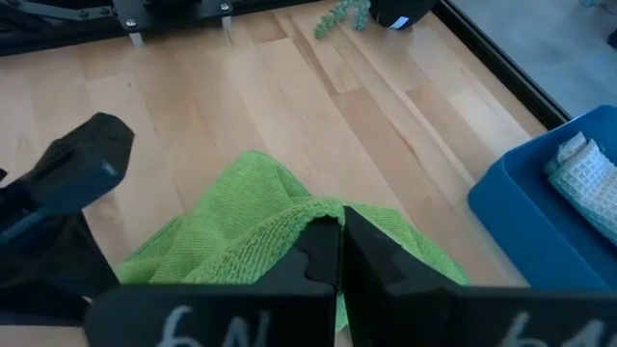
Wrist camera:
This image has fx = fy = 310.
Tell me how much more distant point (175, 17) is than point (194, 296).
My estimate is 318 mm.
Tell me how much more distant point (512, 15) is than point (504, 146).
My estimate is 1719 mm.
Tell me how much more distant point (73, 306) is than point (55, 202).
My estimate is 55 mm.
